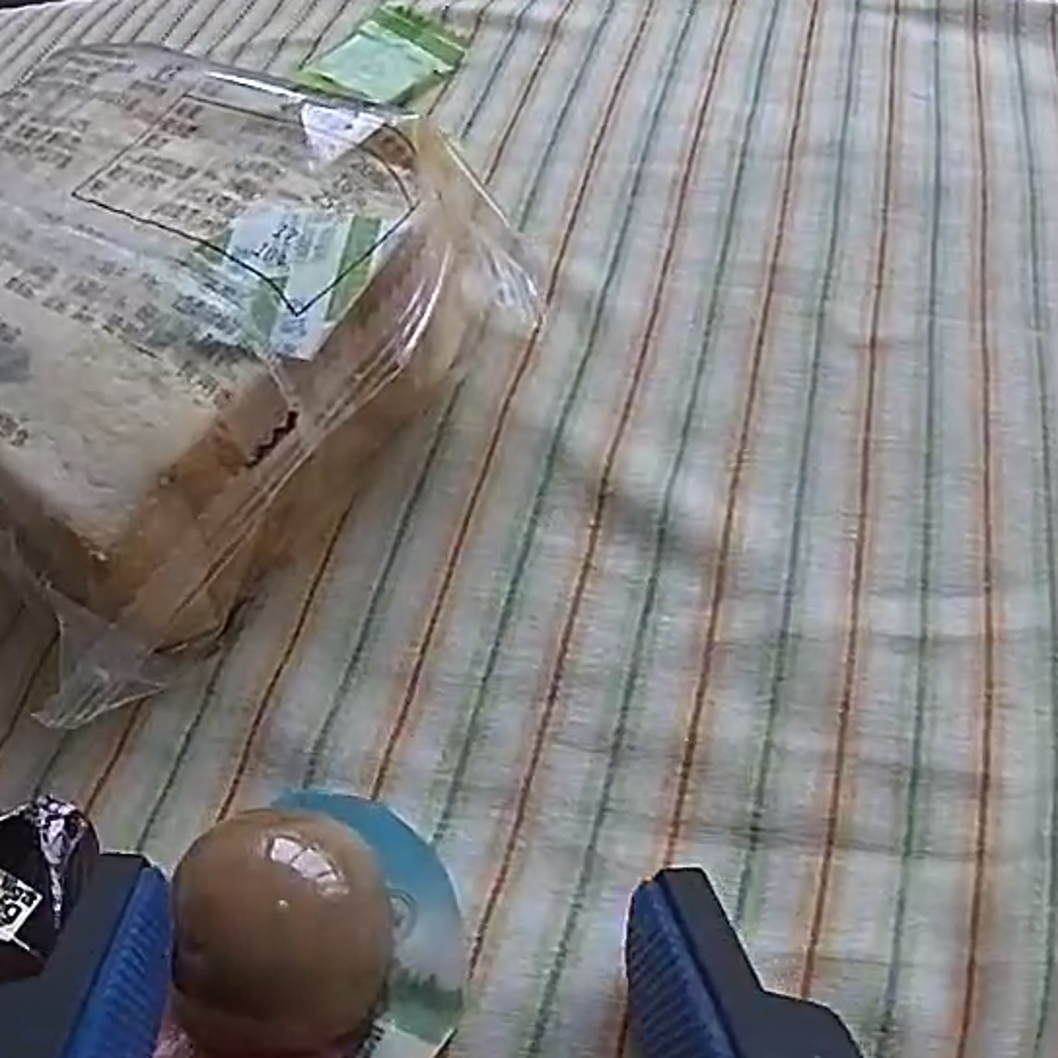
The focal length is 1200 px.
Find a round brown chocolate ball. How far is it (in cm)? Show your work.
Position in the image: (277, 891)
Edge pixels: (279, 809), (285, 1054)
Span in pixels = sqrt((285 - 279)**2 + (1054 - 809)**2) = 245 px
Actual span ~ 2.7 cm
Distance = focal length * actual span / span in pixels = 1200 * 2.7 / 245 = 13.2 cm
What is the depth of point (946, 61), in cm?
21.8
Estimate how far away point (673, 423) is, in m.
0.176
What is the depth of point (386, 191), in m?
0.159
